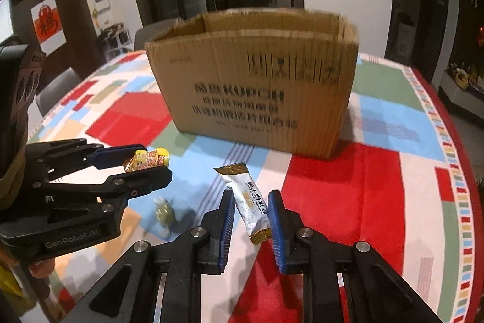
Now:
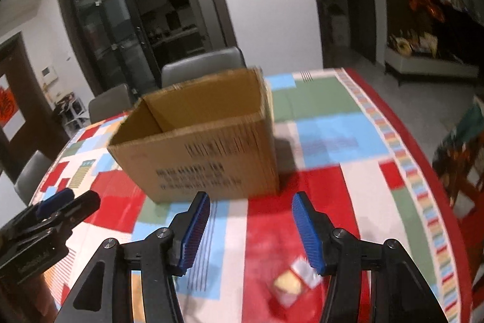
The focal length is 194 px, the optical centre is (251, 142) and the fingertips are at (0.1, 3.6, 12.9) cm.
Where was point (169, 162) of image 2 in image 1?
[217, 75]
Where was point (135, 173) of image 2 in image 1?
[168, 84]
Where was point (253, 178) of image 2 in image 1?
[312, 126]
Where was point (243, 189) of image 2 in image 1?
[294, 137]
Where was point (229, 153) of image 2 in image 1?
[300, 80]
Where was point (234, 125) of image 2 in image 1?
[322, 40]
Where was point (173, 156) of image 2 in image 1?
[226, 65]
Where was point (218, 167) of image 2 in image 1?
[277, 97]
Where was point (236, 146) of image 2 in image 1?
[312, 72]
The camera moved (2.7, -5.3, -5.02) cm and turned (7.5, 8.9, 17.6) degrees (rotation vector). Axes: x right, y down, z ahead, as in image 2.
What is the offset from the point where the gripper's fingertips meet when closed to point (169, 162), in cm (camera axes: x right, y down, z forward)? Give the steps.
Same point in image 1: (217, 75)
Lens distortion: too large to triangulate
Depth by eye: about 23.5 cm
Right of the camera: about -10.5 cm
Down from the camera: about 2.6 cm
From the fingertips = (right, down, depth) - fingertips = (-10.5, 2.6, 23.5) - (0.1, 3.6, 12.9) = (-10.6, -1.0, 10.6) cm
Would closing now pinch that exact spot? no
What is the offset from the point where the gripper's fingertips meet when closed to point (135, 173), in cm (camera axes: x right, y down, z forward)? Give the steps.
Same point in image 1: (168, 84)
Lens distortion: too large to triangulate
Depth by eye: about 25.6 cm
Right of the camera: about -17.6 cm
Down from the camera: about 4.7 cm
From the fingertips = (right, down, depth) - fingertips = (-17.6, 4.7, 25.6) - (0.1, 3.6, 12.9) = (-17.7, 1.1, 12.7) cm
Would closing now pinch that exact spot? no
